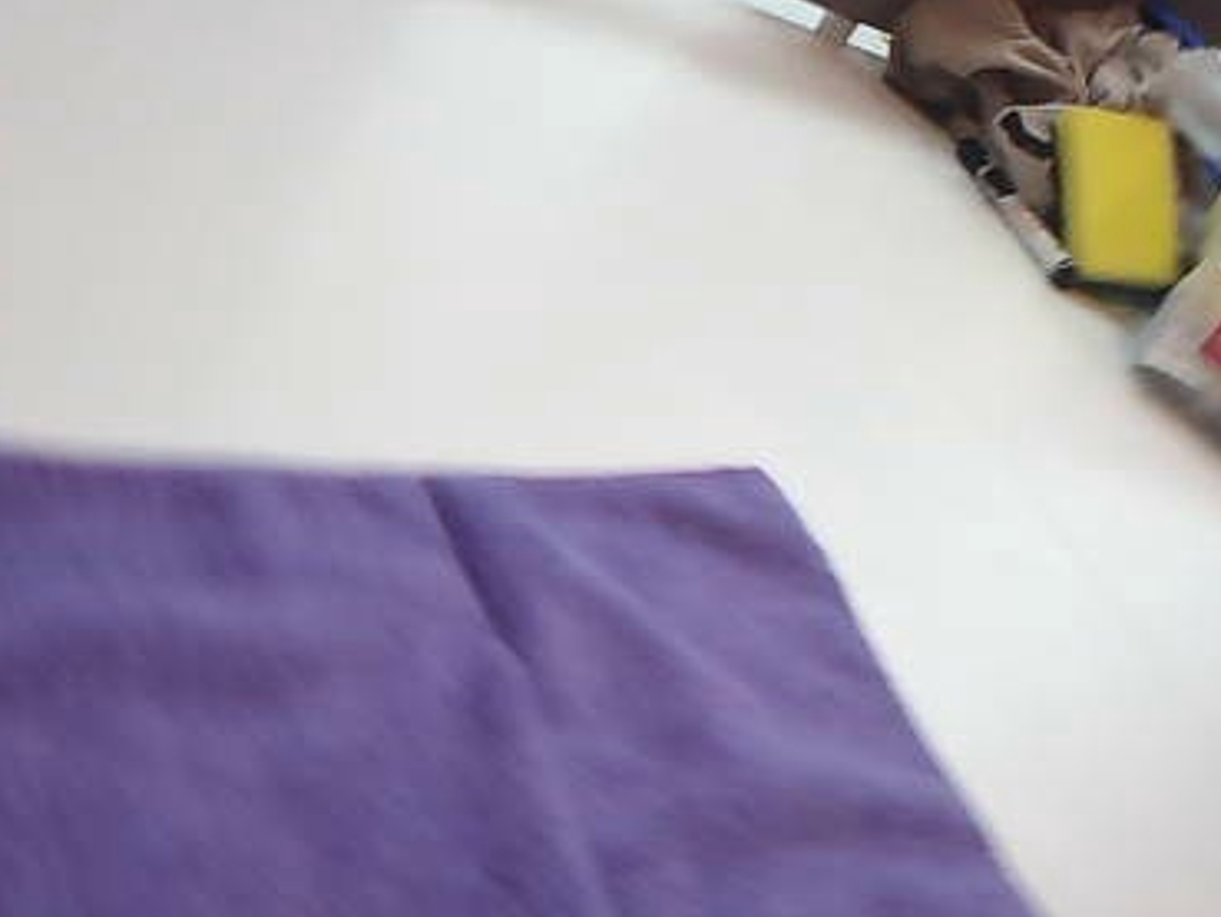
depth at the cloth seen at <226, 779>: 301 millimetres
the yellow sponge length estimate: 110 millimetres
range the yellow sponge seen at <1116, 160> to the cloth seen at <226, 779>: 736 millimetres
